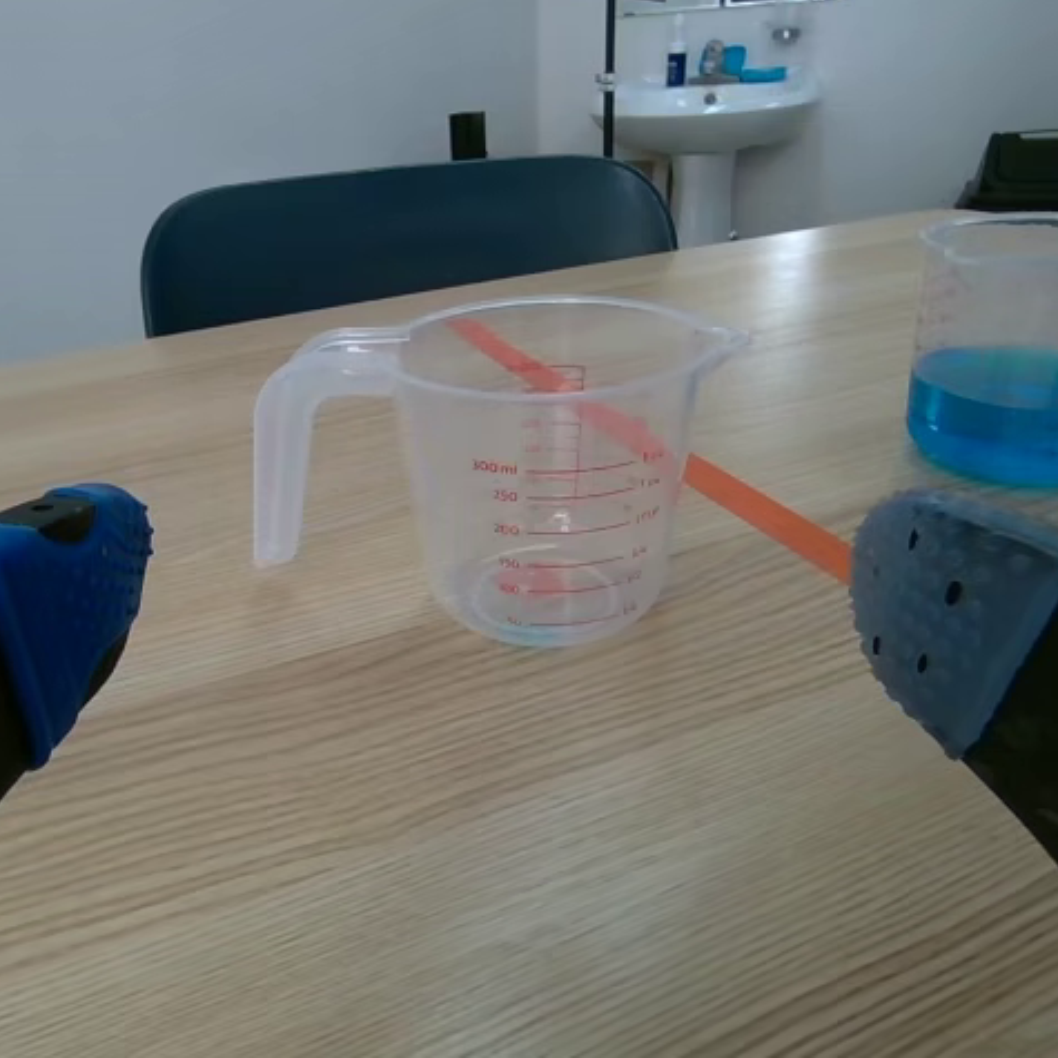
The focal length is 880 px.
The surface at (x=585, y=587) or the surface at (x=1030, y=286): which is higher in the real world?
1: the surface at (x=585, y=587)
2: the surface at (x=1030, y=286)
2
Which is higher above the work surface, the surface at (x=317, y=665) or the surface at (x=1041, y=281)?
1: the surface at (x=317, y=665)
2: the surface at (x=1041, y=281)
2
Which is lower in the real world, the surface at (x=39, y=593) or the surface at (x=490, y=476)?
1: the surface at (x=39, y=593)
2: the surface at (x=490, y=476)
2
